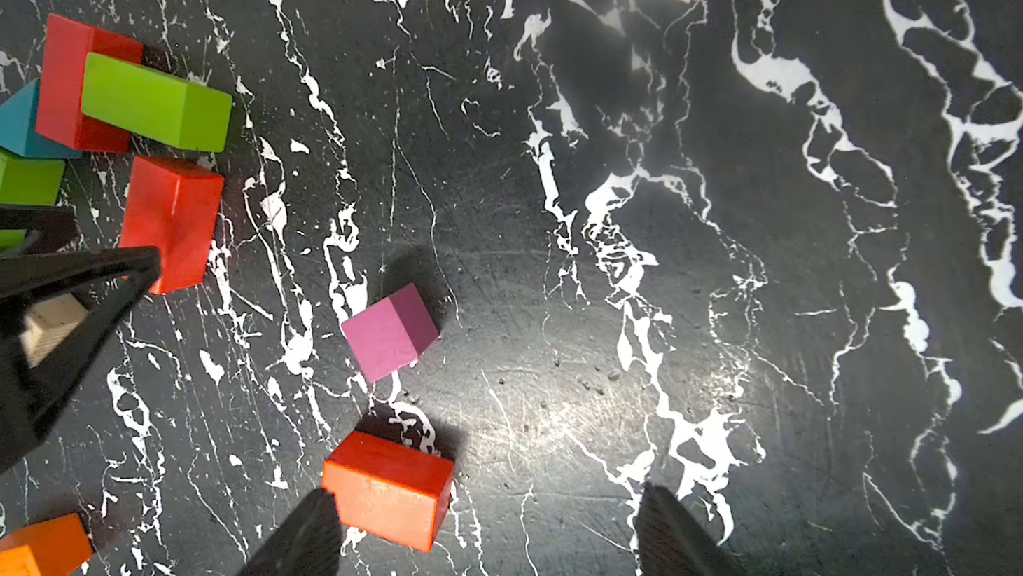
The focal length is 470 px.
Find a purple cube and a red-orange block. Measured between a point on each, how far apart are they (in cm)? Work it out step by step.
Purple cube: at (391, 333), depth ≈ 21.3 cm
Red-orange block: at (386, 481), depth ≈ 22.4 cm
Gap across the image ≈ 6.8 cm
Depth gap = 22.4 - 21.3 = 1.1 cm
Total distance = √(gap across the image² + depth gap²) = √(6.8² + 1.1²) = 6.9 cm
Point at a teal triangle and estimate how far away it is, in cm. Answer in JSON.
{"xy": [8, 125], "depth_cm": 24.7}
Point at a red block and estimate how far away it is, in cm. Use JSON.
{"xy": [171, 210], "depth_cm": 23.2}
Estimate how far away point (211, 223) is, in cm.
25.8
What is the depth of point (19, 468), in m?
0.32
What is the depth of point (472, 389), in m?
0.24
